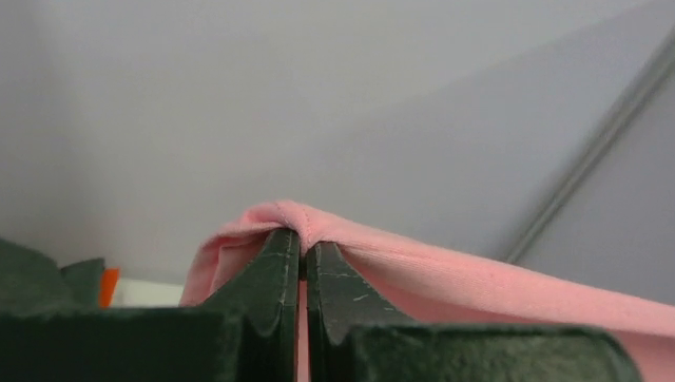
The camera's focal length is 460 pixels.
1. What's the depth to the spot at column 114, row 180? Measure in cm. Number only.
74.1
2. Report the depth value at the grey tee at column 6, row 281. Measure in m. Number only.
0.645
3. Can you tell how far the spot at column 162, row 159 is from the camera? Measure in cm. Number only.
74.5
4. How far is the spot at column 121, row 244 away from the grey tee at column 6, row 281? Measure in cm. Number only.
19.8
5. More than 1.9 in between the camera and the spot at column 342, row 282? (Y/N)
Y
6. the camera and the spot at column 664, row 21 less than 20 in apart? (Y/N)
N
